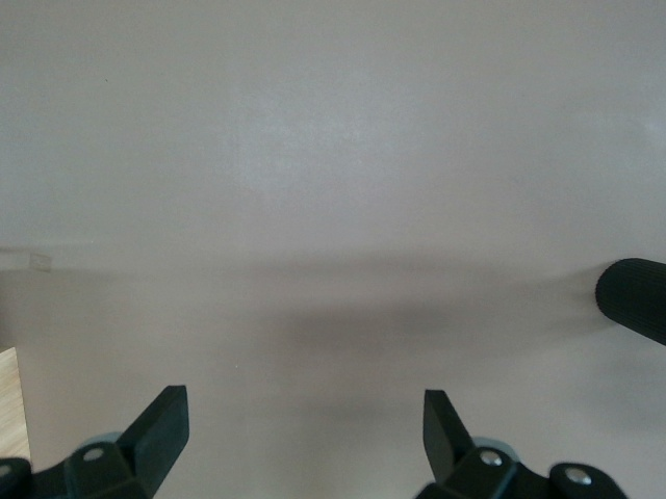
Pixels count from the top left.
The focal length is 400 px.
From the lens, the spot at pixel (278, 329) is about 0.559 metres away.
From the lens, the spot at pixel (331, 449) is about 0.588 metres away.
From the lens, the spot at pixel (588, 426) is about 0.589 metres away.
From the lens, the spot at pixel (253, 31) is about 0.503 metres away.
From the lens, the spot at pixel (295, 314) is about 0.557 metres away.
